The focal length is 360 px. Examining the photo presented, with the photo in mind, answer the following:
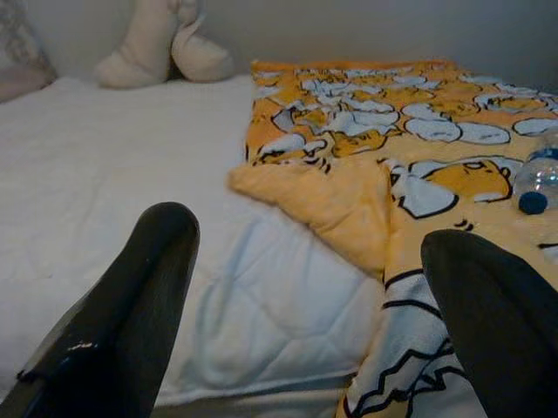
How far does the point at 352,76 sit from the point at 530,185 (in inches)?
35.08

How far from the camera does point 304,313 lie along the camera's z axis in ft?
1.19

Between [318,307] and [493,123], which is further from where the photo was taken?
[493,123]

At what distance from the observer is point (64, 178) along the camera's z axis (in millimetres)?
615

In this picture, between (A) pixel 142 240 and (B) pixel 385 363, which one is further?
(B) pixel 385 363

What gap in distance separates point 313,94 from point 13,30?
3.696 ft

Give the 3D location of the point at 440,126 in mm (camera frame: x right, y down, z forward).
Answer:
(336, -176, 748)

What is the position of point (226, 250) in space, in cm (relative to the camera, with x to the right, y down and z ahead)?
(-6.7, 4.9, 42.6)

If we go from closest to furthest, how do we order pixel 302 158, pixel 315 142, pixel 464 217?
1. pixel 464 217
2. pixel 302 158
3. pixel 315 142

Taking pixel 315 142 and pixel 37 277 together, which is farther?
pixel 315 142

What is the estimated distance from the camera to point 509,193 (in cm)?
48.8

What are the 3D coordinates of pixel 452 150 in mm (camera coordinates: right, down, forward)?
(304, -106, 632)

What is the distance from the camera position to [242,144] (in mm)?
710

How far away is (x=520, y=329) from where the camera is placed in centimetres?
6.5

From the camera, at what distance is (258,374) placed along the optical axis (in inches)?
13.16

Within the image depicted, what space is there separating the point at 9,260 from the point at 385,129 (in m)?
0.67

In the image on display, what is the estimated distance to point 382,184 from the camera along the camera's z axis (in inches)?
18.72

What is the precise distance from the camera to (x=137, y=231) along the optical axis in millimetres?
86

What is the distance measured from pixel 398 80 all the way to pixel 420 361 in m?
1.05

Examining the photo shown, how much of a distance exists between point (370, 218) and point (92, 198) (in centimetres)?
41.8

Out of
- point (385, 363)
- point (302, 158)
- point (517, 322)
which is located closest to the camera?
point (517, 322)

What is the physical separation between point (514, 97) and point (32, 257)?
109.0 centimetres

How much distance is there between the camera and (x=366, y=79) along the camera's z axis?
1.20 metres
